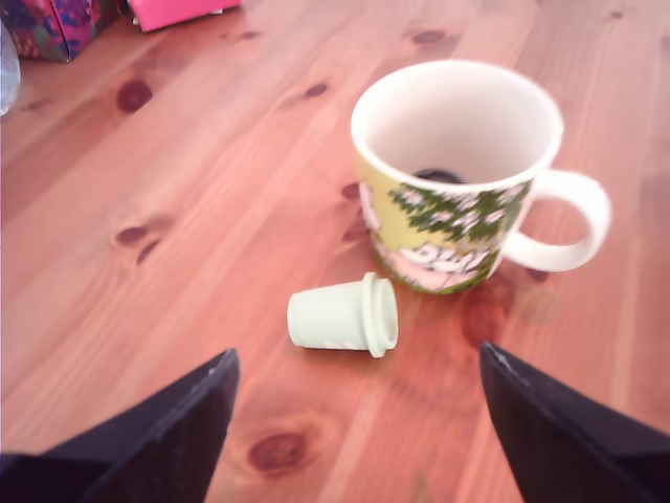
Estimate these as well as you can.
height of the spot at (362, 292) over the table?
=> About 3.4 centimetres
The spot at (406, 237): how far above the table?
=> About 4.4 centimetres
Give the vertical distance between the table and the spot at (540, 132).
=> About 7.2 centimetres
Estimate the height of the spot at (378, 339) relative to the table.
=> About 2.3 centimetres
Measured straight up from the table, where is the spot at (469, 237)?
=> About 5.0 centimetres
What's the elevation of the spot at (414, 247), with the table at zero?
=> About 3.8 centimetres
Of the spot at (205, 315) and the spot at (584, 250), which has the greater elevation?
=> The spot at (584, 250)
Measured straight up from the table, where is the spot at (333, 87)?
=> About 0.0 centimetres
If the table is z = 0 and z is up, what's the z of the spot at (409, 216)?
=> About 5.8 centimetres
